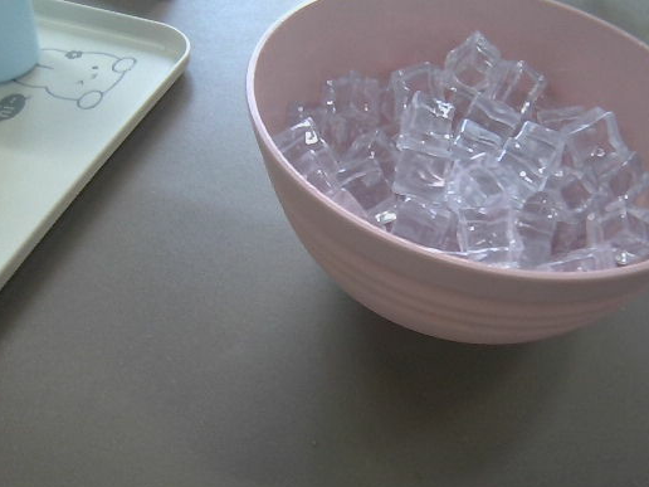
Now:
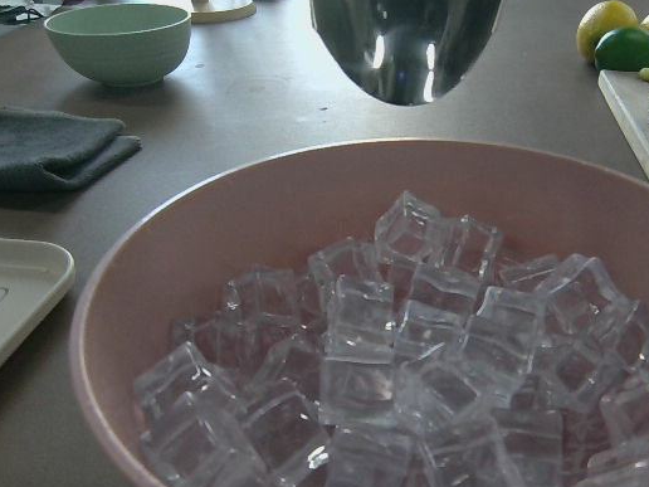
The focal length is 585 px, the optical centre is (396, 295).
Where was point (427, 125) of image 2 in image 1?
out of view
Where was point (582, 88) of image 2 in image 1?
out of view
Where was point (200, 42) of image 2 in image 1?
out of view
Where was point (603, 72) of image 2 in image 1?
out of view
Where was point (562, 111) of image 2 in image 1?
out of view
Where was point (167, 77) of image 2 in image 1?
out of view
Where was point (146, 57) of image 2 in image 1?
out of view
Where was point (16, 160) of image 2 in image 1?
out of view
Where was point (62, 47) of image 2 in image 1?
out of view
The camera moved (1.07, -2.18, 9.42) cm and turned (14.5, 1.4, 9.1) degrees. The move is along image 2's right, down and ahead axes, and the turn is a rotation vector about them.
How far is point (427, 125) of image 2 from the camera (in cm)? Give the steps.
In image 1: out of view, so can't triangulate
Depth by eye ≈ 51.9 cm
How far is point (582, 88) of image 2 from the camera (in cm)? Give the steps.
In image 1: out of view, so can't triangulate
Depth by eye ≈ 61.2 cm
